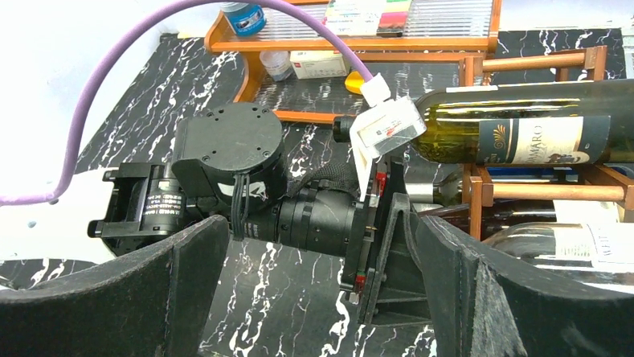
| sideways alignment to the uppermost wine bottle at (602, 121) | 22.3 cm to the right |
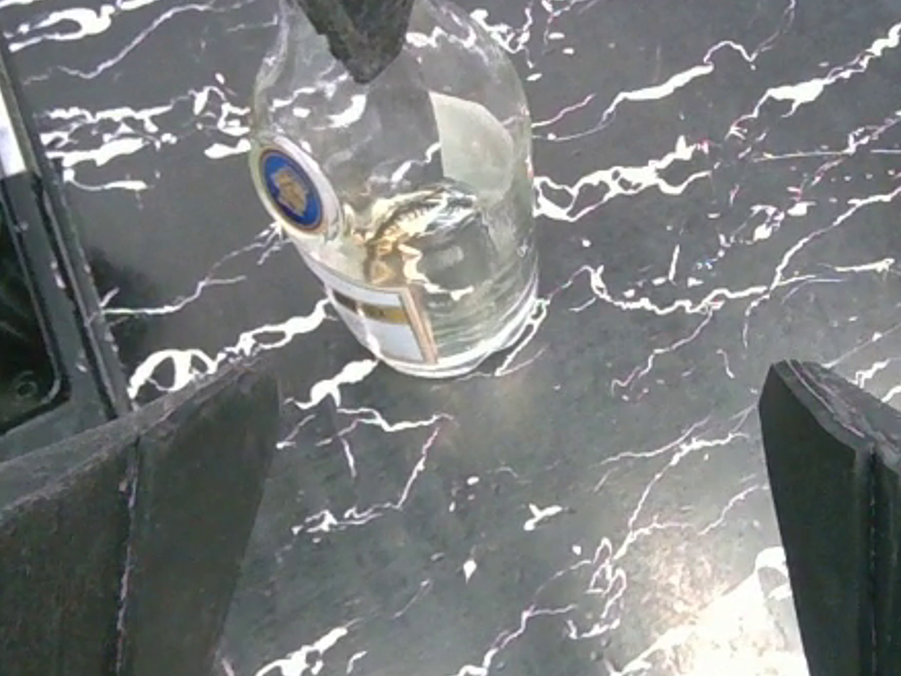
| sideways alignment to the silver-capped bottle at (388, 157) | 4.2 cm to the left |
